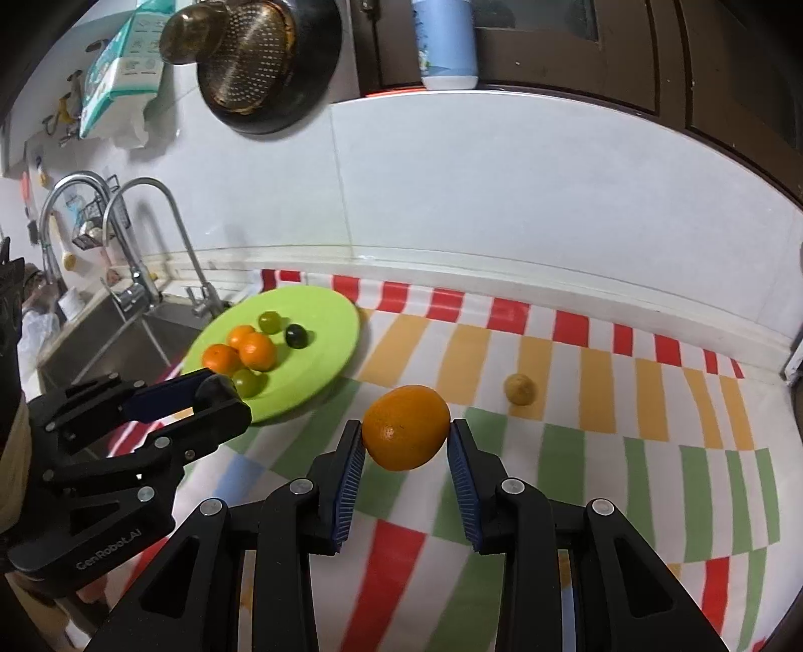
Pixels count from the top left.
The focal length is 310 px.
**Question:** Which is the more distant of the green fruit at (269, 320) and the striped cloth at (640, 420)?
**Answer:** The green fruit

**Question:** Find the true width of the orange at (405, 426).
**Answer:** 1.4 inches

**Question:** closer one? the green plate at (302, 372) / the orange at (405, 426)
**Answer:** The orange

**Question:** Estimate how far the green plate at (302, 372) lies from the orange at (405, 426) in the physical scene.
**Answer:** 8.3 inches

